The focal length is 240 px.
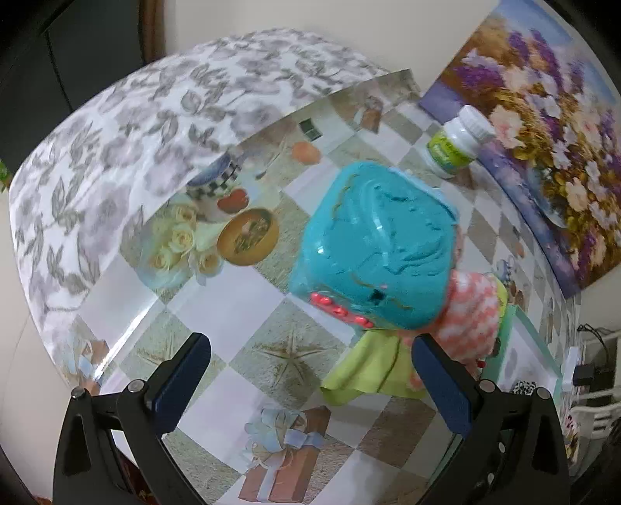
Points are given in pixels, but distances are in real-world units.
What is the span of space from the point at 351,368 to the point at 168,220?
0.587ft

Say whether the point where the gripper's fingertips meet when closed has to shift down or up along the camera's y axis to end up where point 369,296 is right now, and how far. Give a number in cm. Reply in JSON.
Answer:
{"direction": "up", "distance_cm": 2.2}

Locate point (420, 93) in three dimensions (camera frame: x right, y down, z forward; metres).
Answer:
(0.233, -0.362, 0.360)

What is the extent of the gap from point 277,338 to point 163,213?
5.11 inches

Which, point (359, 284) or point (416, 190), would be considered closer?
point (359, 284)

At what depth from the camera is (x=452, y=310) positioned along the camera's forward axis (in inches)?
5.44

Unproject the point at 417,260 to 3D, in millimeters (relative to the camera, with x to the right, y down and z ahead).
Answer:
(52, -3, 108)

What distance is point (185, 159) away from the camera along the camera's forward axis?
0.19 meters

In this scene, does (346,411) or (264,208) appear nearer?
(346,411)

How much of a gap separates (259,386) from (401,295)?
0.384 feet

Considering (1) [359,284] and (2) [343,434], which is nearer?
(1) [359,284]

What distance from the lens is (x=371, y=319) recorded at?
4.88 inches

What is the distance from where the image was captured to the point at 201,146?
0.648 ft

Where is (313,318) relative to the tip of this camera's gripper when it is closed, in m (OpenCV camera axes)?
(0.003, 0.004, 0.047)

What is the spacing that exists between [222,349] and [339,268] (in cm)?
10.8

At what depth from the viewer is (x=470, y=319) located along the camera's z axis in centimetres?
14.3

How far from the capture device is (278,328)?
0.555 feet

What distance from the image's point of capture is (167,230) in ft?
0.52

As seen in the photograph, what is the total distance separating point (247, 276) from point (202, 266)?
35mm

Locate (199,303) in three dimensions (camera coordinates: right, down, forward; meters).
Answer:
(-0.080, 0.027, 0.158)

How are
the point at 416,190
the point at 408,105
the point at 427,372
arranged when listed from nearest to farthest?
the point at 427,372 < the point at 416,190 < the point at 408,105

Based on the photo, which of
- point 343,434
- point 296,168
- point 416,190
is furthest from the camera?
point 296,168

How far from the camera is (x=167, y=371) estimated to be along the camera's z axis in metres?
0.07

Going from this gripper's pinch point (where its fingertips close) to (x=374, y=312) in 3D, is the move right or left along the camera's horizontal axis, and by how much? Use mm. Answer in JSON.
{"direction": "right", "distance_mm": 30}

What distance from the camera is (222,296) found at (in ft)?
0.54

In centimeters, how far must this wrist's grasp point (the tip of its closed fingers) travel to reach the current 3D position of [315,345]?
4.8

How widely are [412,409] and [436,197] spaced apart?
18.7 cm
